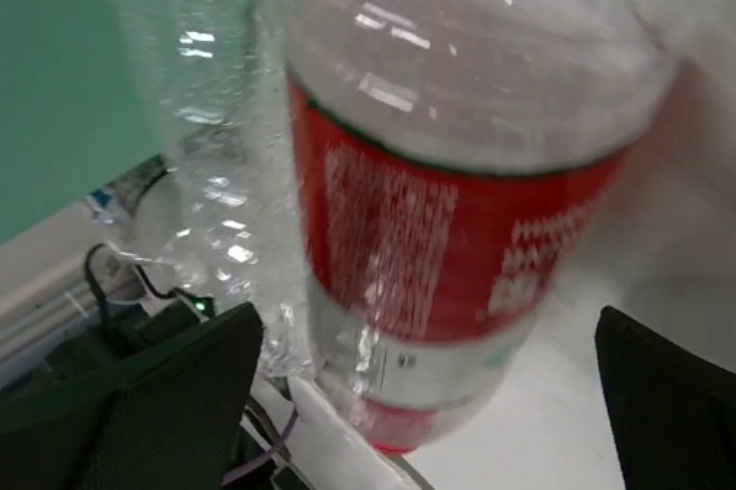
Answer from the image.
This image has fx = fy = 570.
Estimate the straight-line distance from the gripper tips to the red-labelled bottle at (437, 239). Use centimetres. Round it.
5
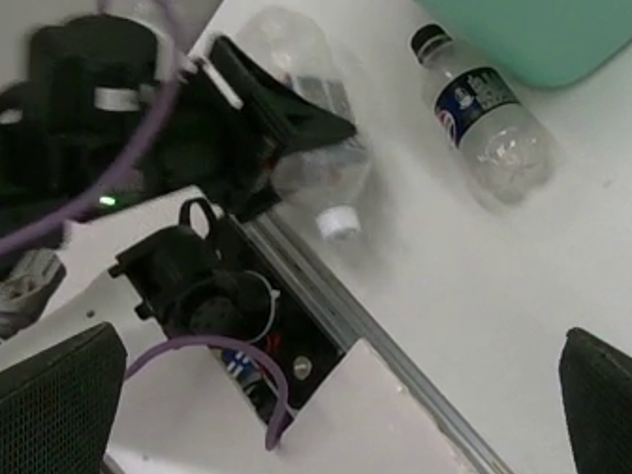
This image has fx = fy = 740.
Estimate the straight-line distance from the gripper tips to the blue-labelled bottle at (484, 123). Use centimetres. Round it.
41
